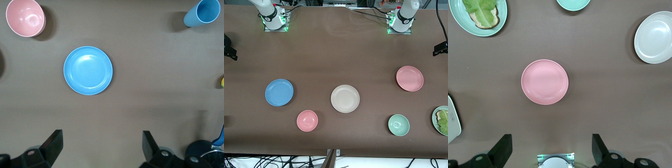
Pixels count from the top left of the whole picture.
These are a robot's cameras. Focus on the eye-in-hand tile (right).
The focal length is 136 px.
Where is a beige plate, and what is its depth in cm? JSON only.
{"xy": [655, 36], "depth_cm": 54.1}
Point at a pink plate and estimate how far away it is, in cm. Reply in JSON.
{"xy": [544, 82], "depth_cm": 59.3}
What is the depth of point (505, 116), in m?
0.636
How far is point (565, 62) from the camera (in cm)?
57.2
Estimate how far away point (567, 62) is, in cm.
57.2
